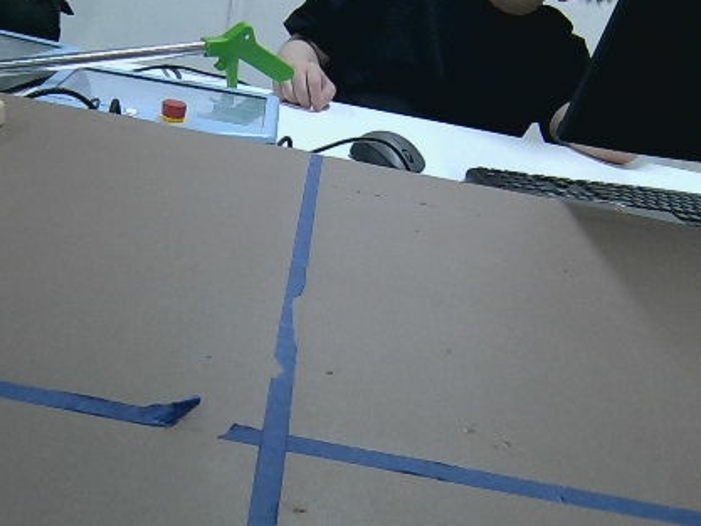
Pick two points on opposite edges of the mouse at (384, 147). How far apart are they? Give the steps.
Physical size ≈ 8.9 cm
Endpoints: (353, 142), (421, 155)
Apparent size = √((421 − 353)² + (155 − 142)²) = 69 px
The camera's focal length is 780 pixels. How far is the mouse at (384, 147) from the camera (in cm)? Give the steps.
Depth = focal length × physical size / apparent size = 780 × 8.9 / 69 = 100.6 cm
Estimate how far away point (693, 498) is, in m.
0.319
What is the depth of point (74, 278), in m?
0.390
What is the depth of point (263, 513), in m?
0.267
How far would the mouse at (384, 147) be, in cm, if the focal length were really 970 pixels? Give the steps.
Depth = focal length × physical size / apparent size = 970 × 8.9 / 69 = 125.1 cm
